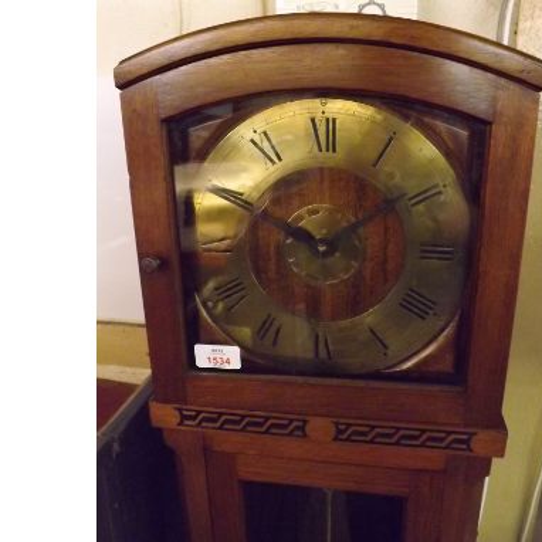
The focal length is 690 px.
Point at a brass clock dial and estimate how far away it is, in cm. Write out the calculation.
Pixel: (328, 237)
Endpoints: (214, 146), (444, 328)
Span in pixels = sqrt((444 - 214)**2 + (328 - 146)**2) = 293 px
Actual span ~ 26.4 cm
Distance = focal length * actual span / span in pixels = 690 * 26.4 / 293 = 62.2 cm
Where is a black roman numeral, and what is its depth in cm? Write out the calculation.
Pixel: (231, 197)
Endpoints: (209, 186), (253, 207)
Span in pixels = sqrt((253 - 209)**2 + (207 - 186)**2) = 49 px
Actual span ~ 4.4 cm
Distance = focal length * actual span / span in pixels = 690 * 4.4 / 49 = 62.0 cm
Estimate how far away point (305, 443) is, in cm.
67.5
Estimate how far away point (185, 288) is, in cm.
65.7
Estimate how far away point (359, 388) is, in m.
0.652
